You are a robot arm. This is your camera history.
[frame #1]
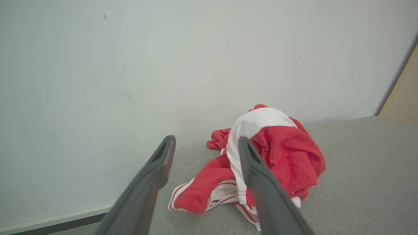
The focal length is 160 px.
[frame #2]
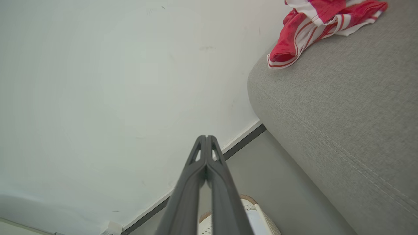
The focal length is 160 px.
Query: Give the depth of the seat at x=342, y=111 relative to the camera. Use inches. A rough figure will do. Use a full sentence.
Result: The distance between the lens and the seat at x=342, y=111 is 7 inches.
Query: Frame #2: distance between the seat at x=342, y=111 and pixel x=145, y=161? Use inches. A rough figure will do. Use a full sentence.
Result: Between the seat at x=342, y=111 and pixel x=145, y=161, the distance is 28 inches.
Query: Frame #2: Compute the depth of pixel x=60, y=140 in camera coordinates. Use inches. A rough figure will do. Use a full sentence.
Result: The depth at pixel x=60, y=140 is 24 inches.
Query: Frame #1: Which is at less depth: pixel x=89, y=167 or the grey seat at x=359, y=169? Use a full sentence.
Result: From the camera's viewpoint, the closer of pixel x=89, y=167 and the grey seat at x=359, y=169 is the grey seat at x=359, y=169.
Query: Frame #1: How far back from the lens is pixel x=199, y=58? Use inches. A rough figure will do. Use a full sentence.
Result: Pixel x=199, y=58 sits 16 inches from the camera.
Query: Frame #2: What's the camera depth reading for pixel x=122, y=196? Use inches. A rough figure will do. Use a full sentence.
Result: The z-distance from the camera to pixel x=122, y=196 is 32 inches.
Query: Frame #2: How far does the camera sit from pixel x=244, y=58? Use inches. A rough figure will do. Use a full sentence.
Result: The image puts pixel x=244, y=58 at a depth of 22 inches.
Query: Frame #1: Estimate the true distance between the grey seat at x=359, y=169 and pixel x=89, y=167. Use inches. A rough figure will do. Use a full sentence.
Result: The actual distance between the grey seat at x=359, y=169 and pixel x=89, y=167 is close to 26 inches.
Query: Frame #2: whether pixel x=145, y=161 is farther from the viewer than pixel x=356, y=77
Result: Yes
